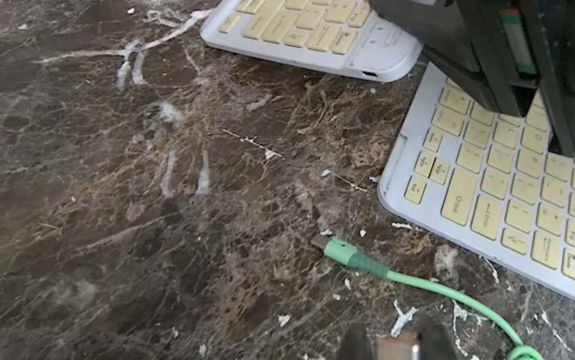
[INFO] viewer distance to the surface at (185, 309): 21.9 cm
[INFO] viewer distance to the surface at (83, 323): 21.8 cm
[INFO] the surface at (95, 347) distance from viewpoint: 21.5 cm
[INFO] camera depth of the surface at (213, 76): 27.1 cm
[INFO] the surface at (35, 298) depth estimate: 22.3 cm
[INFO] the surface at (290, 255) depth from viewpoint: 22.8 cm
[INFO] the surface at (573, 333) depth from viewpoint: 20.9 cm
